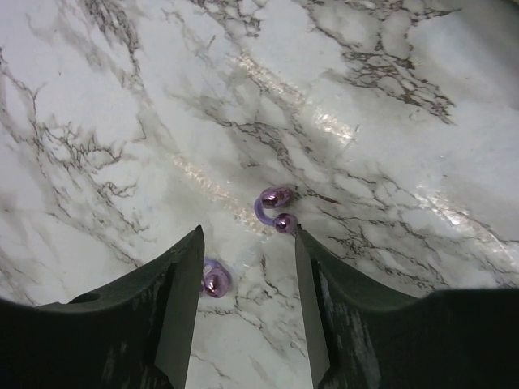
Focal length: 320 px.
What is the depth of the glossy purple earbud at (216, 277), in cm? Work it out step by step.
Real size ≈ 2.3 cm
Opposite edges: (214, 296), (218, 262)
Apparent size = √((218 - 214)² + (296 - 262)²) = 34 px
Depth = focal length · real size / apparent size = 320 · 2.3 / 34 = 21.6 cm
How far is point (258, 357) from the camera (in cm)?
21.5
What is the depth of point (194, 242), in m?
0.130
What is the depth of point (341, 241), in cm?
19.2
